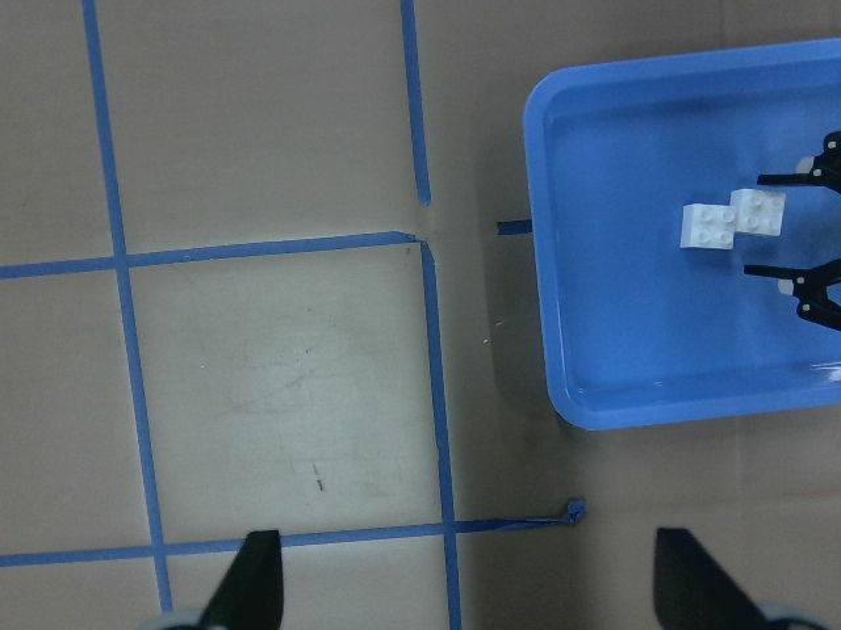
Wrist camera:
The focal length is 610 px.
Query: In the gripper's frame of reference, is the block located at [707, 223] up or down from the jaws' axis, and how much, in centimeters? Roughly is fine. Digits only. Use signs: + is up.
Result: +9
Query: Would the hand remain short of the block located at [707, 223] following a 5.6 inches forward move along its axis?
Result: yes
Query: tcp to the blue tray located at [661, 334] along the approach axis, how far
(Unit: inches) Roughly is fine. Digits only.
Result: 13
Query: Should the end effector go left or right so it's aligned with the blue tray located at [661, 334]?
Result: right
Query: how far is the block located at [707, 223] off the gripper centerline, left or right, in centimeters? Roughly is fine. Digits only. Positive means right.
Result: +20
